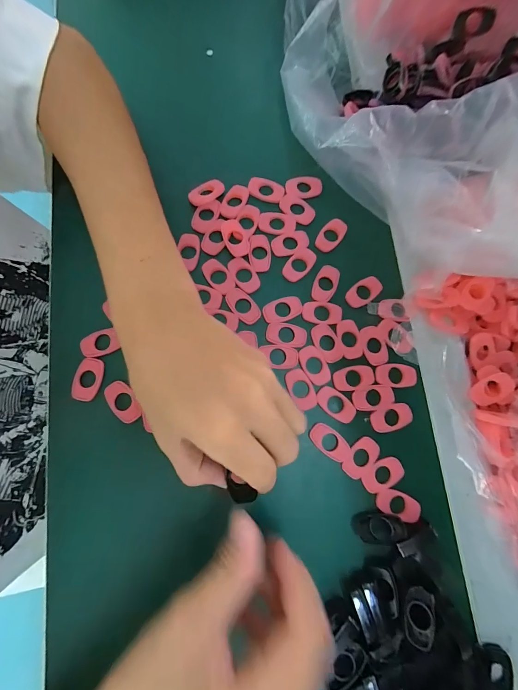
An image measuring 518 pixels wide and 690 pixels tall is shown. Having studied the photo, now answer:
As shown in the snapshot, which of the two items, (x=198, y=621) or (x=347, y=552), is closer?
(x=198, y=621)

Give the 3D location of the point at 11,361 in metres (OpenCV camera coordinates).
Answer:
(-0.219, 0.015, 0.259)

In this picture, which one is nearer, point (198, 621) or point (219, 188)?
point (198, 621)

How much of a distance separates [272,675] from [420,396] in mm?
191

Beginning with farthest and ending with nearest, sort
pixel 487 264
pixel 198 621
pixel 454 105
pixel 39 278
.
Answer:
1. pixel 39 278
2. pixel 454 105
3. pixel 487 264
4. pixel 198 621

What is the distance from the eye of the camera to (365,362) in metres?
0.24

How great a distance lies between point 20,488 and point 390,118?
0.42 metres

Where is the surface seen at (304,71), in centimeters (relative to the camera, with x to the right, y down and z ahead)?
(4.1, -24.9, 26.7)

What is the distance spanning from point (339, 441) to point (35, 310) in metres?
0.29

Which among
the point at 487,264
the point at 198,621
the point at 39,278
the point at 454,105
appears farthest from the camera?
the point at 39,278

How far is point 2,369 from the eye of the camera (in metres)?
0.26

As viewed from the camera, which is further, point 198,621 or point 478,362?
point 478,362

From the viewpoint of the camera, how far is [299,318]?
241mm

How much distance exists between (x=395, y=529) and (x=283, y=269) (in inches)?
8.32

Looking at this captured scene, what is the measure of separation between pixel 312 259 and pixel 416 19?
242mm

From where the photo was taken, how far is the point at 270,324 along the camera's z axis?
0.24m

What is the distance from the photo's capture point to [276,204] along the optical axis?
25.8cm

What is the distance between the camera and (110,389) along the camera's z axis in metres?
0.22

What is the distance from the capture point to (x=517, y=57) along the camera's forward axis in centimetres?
25.3

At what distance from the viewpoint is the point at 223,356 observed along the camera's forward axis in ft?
0.48

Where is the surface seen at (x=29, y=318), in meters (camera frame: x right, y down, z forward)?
(-0.206, -0.023, 0.263)

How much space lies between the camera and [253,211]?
9.95 inches
